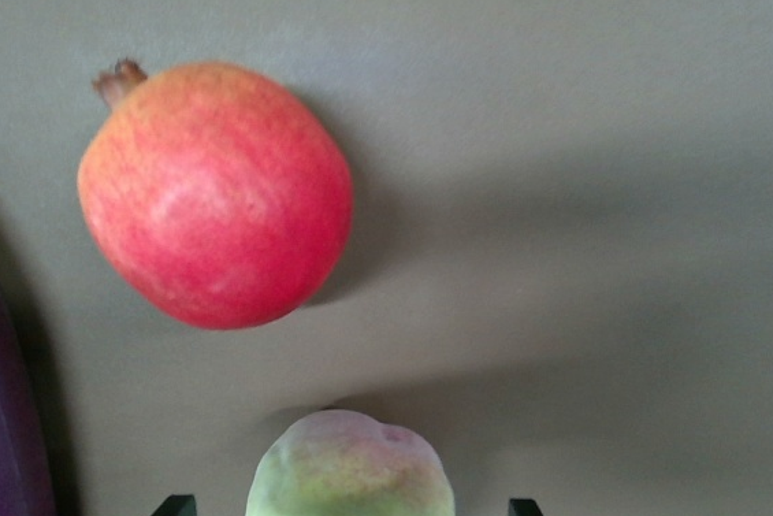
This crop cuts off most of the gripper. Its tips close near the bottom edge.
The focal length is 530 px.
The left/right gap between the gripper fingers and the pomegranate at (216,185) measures 3.2 cm to the left.
